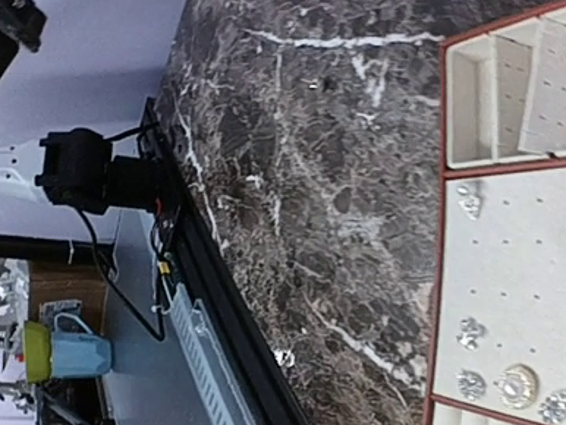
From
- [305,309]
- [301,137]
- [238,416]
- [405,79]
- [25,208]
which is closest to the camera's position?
[405,79]

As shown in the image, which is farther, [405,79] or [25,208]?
[25,208]

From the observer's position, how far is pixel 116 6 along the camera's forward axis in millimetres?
662

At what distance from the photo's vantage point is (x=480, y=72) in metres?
0.189

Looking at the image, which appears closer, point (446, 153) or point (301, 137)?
point (446, 153)

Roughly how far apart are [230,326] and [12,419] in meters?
3.746

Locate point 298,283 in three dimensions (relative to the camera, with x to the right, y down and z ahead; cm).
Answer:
(1.0, 4.7, 32.8)

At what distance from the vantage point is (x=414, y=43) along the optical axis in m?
0.251

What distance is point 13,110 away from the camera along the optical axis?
67.7 centimetres

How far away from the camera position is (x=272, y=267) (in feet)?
1.181

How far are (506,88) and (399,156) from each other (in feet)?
0.279

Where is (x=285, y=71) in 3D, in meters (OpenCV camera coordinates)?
(0.001, -0.108, 0.375)

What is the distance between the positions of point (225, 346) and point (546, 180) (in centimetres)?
32.7

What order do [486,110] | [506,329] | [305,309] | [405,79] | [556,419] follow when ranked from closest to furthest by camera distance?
[556,419]
[506,329]
[486,110]
[405,79]
[305,309]

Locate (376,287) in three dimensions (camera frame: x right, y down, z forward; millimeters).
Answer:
(49, 40, 260)

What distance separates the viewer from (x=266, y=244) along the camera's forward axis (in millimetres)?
372

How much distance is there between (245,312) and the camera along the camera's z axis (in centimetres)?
39.1

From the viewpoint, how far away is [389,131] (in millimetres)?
264

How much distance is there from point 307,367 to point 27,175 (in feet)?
1.268

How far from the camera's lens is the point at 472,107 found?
19.2cm

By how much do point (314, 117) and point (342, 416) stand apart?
19.0cm

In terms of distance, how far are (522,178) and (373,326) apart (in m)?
0.127
